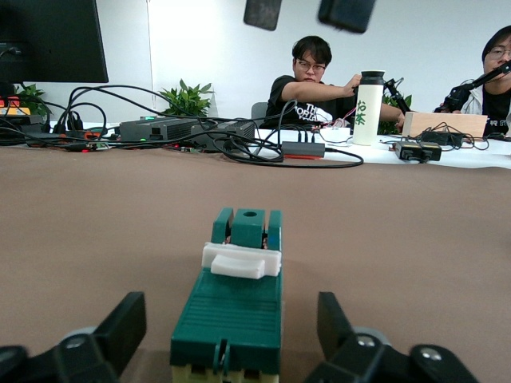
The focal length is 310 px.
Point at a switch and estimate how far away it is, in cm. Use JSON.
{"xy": [235, 306], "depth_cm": 13.6}
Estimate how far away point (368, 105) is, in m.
0.90
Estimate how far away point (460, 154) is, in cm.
83.1
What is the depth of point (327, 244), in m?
0.27
